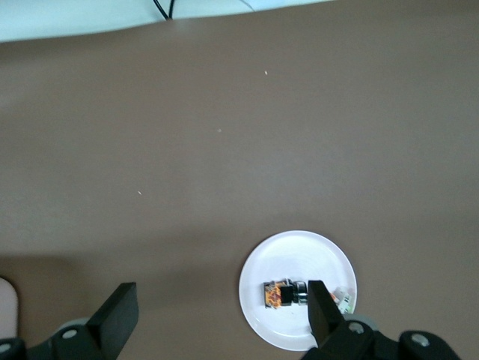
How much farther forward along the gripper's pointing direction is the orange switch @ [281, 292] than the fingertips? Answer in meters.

Estimated 0.259 m.

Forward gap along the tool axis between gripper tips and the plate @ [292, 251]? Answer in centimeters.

About 29.7 cm.

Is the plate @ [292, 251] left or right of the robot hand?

I'm going with right.

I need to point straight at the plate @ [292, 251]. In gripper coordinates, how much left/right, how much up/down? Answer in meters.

To line the gripper up with the plate @ [292, 251] in its own frame, it should move 0.097 m to the right and 0.089 m down.

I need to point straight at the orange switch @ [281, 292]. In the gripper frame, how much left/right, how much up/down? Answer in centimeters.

It's 7.5 cm to the right and 14.0 cm down in the gripper's frame.

